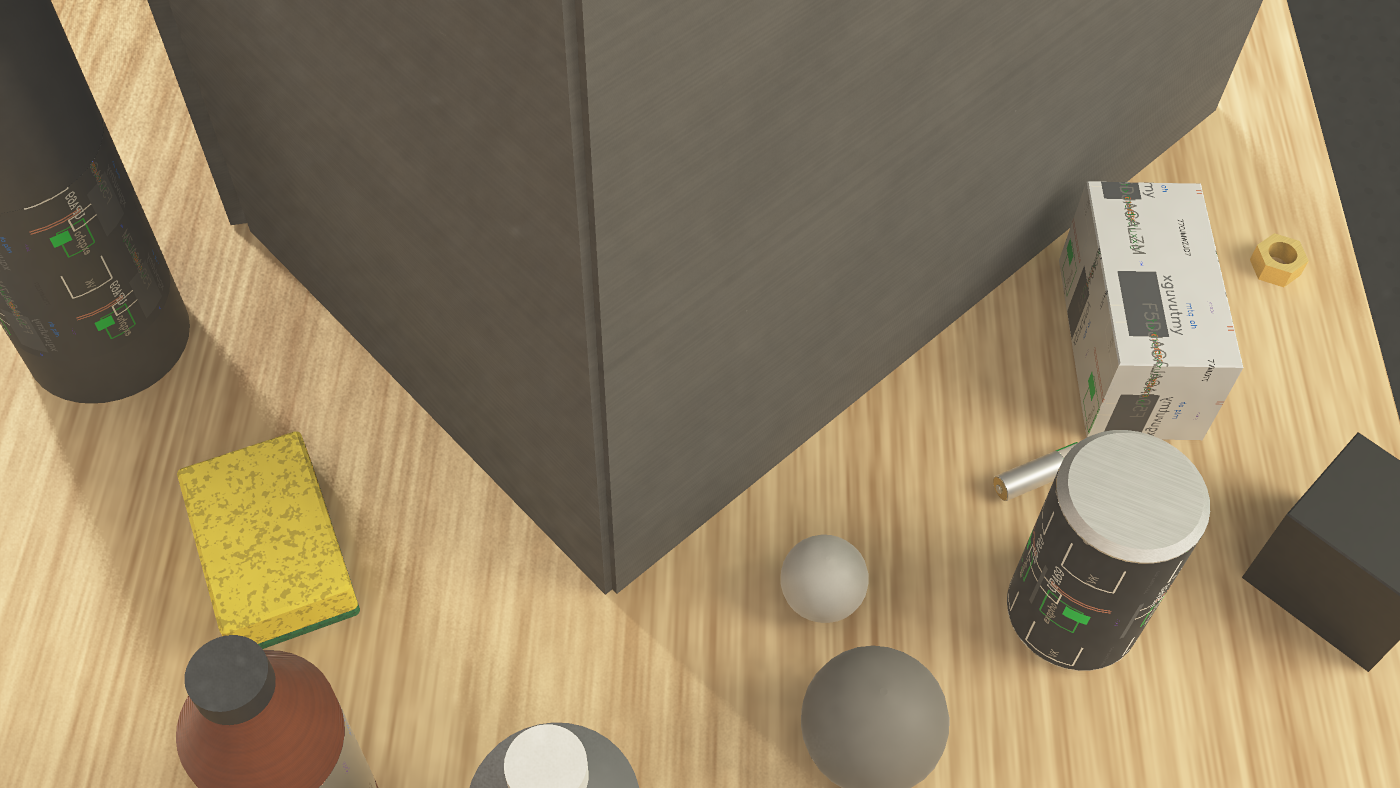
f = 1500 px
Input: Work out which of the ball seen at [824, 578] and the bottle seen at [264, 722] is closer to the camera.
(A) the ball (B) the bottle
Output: B
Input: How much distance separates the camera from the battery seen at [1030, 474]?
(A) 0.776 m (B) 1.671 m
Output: A
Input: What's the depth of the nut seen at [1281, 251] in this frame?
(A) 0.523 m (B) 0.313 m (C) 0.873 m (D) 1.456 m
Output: C
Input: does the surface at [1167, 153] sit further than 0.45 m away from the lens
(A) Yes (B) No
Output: A
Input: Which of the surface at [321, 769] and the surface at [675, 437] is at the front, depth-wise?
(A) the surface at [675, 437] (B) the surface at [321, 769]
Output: B
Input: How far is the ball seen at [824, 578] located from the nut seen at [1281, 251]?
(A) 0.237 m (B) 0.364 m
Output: B
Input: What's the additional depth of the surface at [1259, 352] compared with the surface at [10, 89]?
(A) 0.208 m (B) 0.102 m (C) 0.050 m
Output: A
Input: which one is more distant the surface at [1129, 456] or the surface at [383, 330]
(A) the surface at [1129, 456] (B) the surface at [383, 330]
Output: B
